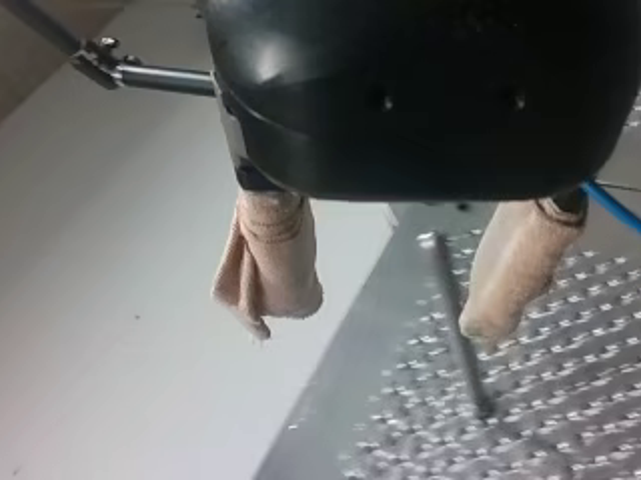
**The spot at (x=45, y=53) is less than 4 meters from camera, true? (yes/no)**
Yes.

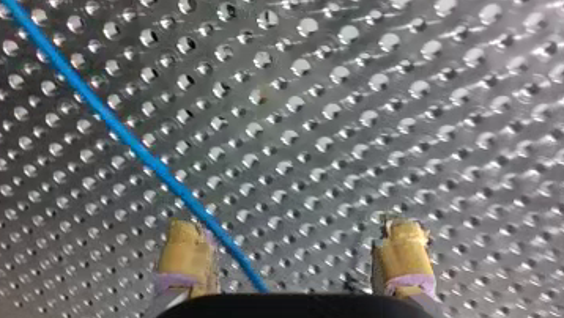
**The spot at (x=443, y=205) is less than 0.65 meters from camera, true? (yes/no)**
Yes.

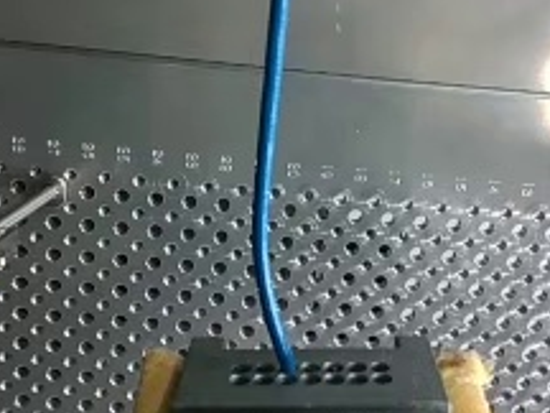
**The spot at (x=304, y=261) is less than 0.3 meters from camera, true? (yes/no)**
No.

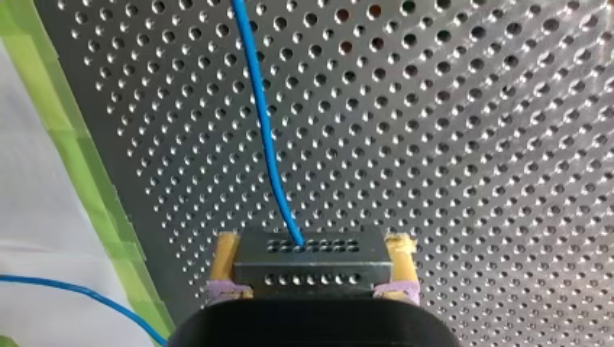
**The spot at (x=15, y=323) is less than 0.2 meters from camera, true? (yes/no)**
No.

